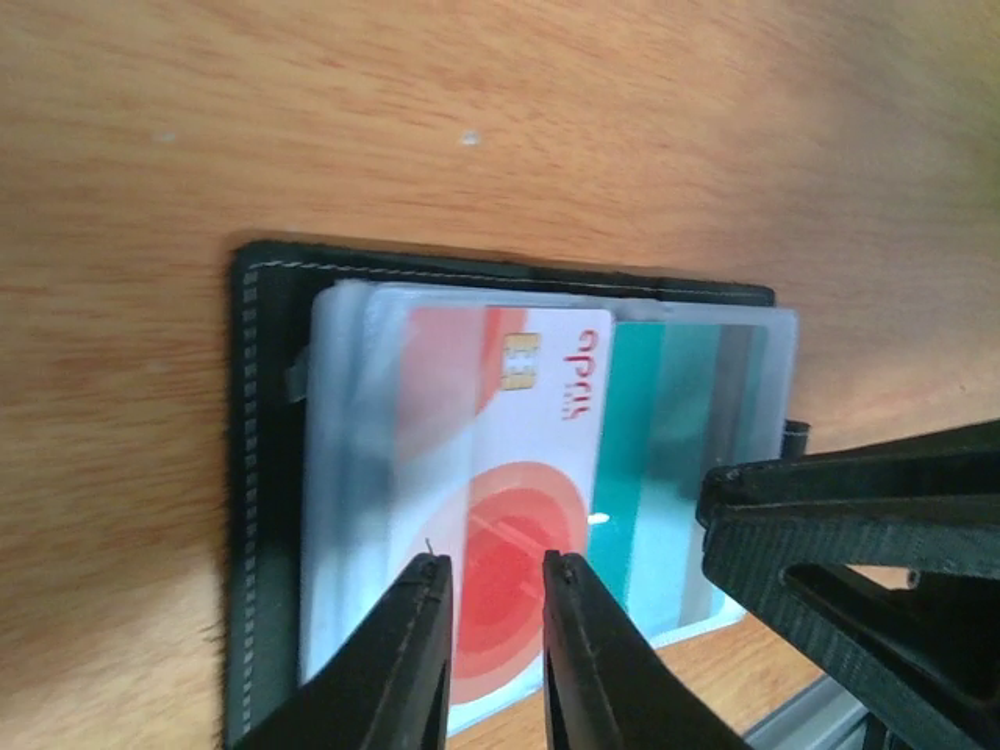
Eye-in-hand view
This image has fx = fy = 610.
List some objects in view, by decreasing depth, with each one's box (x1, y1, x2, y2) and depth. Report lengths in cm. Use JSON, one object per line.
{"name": "teal card", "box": [588, 323, 767, 638], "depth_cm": 15.2}
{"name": "white and red card", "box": [389, 306, 614, 728], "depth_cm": 11.8}
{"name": "black leather wallet", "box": [223, 241, 775, 747], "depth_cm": 9.7}

